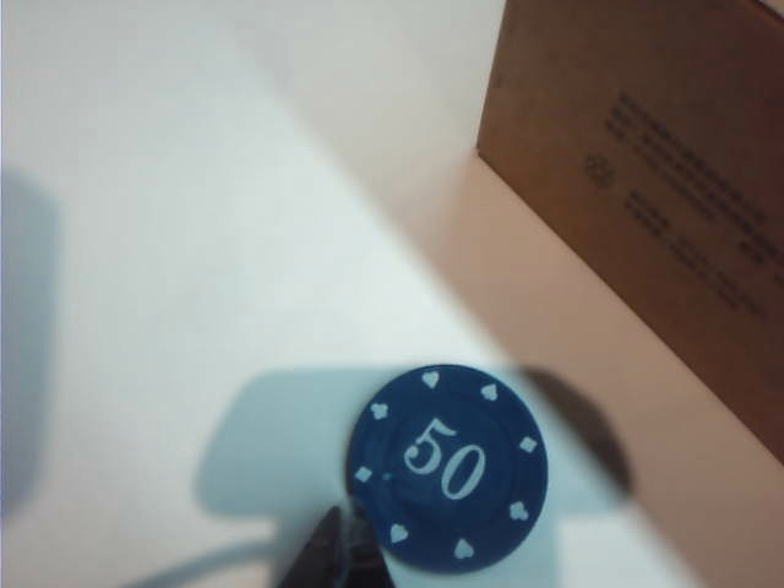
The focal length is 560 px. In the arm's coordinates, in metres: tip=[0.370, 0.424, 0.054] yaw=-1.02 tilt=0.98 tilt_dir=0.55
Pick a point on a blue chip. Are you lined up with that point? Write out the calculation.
Blue chip: at (447, 466)
Spot straight below the gripper: (351, 512)
Error right in the image ≈ 0.017 m
Error up in the image ≈ 0.009 m
Image right, in the arm's axes = (cos(yaw), sin(yaw)) = (cos(-1.02), sin(-1.02)) = (0.523, -0.852)
Image up, in the arm's axes = (-sin(yaw), cos(yaw)) = (0.852, 0.523)
Move = error right × image right + error up × image up = 0.017 × (0.523, -0.852) + 0.009 × (0.852, 0.523) = (0.017, -0.010) m
Goal = tip + move = (0.370, 0.424) + (0.017, -0.010) = (0.387, 0.414) m
Distance to move = √(0.017² + (-0.010)²) = 0.01972 m
Lined up (within 0.02 m)? 0.01972 < 0.02, so yes
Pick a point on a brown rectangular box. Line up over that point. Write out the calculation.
Brown rectangular box: at (649, 184)
Spot straight below the gripper: (351, 512)
Error right in the image ≈ 0.051 m
Error up in the image ≈ 0.052 m
Image right, in the arm's axes = (cos(yaw), sin(yaw)) = (cos(-1.02), sin(-1.02)) = (0.523, -0.852)
Image up, in the arm's axes = (-sin(yaw), cos(yaw)) = (0.852, 0.523)
Move = error right × image right + error up × image up = 0.051 × (0.523, -0.852) + 0.052 × (0.852, 0.523) = (0.071, -0.016) m
Goal = tip + move = (0.370, 0.424) + (0.071, -0.016) = (0.441, 0.408) m
Distance to move = √(0.071² + (-0.016)²) = 0.073 m
Lined up before the move (within 0.02 m)? 0.073 ≥ 0.02, so no
